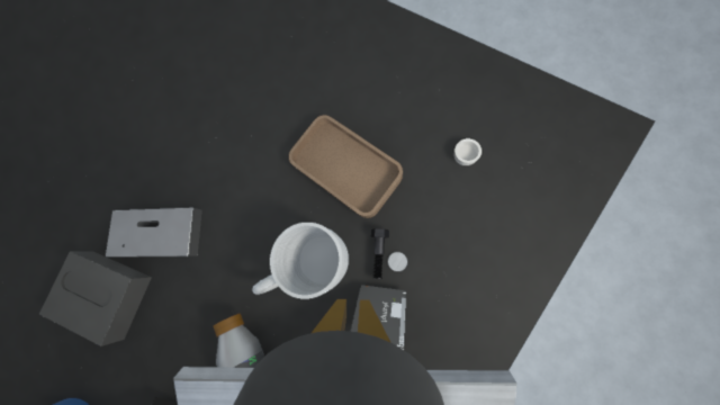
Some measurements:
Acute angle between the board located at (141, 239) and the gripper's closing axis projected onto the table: 1 deg
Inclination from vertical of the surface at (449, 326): 90 deg
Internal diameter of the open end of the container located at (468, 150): 0.025 m
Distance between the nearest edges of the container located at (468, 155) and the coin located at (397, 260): 0.131 m
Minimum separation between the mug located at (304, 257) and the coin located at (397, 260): 0.048 m
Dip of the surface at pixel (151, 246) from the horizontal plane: 0 deg
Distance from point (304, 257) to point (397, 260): 0.115 m
